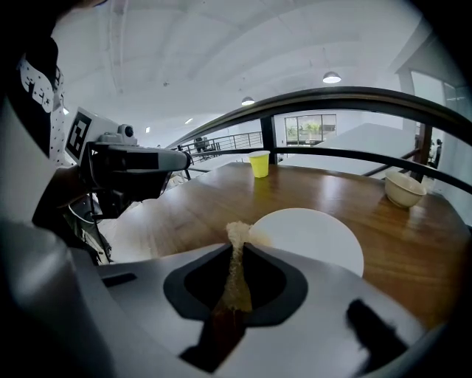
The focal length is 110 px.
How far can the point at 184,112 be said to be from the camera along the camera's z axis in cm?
363.3

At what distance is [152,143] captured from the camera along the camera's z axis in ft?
12.467

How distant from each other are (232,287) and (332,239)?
0.455 feet

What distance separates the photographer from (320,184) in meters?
0.257

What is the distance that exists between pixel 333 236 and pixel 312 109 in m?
0.446

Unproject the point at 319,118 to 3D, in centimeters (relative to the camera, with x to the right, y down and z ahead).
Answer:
(347.0, -302.8, 375.0)

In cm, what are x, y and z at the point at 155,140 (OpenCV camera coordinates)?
(-352.1, -201.5, 378.7)

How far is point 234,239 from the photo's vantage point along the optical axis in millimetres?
113

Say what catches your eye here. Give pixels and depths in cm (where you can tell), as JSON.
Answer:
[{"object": "bowl", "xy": [403, 191]}, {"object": "thin tan sponge", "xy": [238, 234], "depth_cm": 12.0}, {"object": "white plate", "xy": [313, 237], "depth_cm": 12.7}]

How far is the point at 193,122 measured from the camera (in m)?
4.139

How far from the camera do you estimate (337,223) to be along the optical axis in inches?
5.23

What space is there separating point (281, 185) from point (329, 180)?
142 millimetres

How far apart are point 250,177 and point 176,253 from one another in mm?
317

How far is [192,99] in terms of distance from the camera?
3.481m

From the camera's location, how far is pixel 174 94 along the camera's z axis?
9.597 ft

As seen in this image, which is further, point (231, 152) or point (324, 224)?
point (231, 152)

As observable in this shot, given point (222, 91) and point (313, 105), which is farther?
point (222, 91)

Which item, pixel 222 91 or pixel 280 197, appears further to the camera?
pixel 222 91
